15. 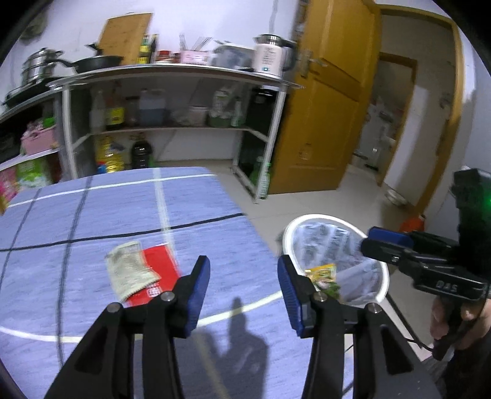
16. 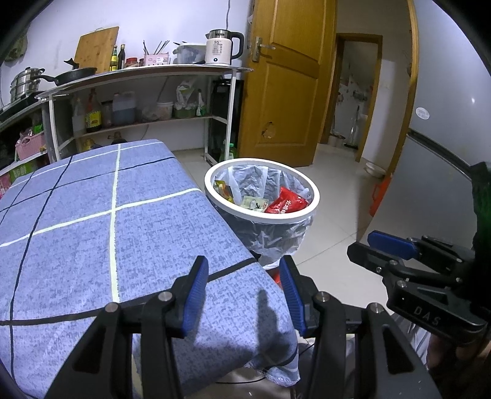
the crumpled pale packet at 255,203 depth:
0.435 meters
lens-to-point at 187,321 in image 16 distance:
0.067 meters
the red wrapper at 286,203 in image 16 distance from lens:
0.410 meters
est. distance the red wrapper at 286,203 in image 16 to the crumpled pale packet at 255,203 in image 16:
0.071 meters
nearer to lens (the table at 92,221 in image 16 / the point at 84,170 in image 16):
The table at 92,221 in image 16
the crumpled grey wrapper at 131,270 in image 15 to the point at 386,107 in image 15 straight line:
4.004 meters
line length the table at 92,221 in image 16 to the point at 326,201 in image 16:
1.241 meters
